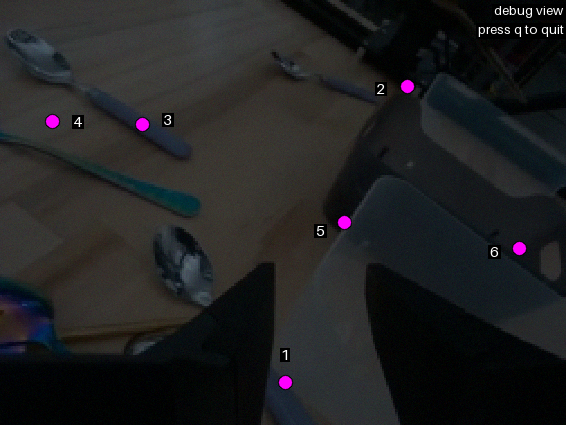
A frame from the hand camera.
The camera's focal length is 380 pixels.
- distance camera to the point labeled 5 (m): 0.324
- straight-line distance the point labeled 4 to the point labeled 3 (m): 0.063
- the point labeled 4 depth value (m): 0.285
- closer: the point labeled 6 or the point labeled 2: point labeled 6
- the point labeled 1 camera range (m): 0.226
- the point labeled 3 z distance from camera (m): 0.309
